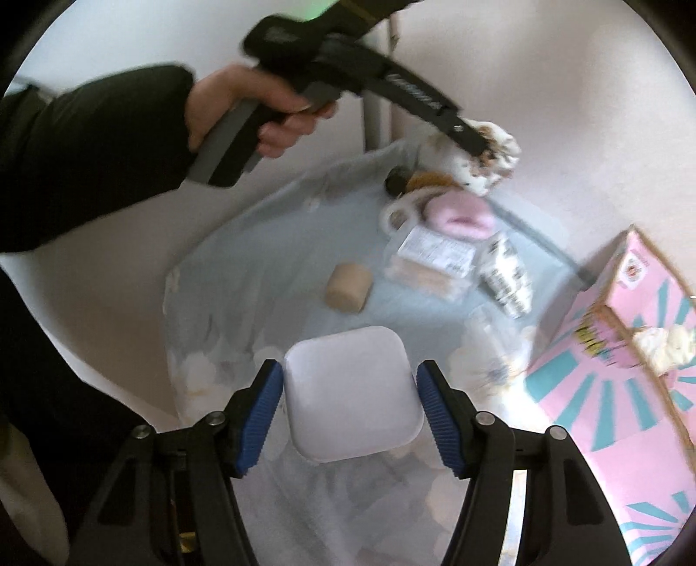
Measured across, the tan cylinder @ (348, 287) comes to 0.032 m.
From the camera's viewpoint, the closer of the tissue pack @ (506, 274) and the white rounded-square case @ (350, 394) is the white rounded-square case.
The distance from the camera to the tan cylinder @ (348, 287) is 0.191 m.
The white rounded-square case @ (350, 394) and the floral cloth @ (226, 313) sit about 0.140 m from each other.
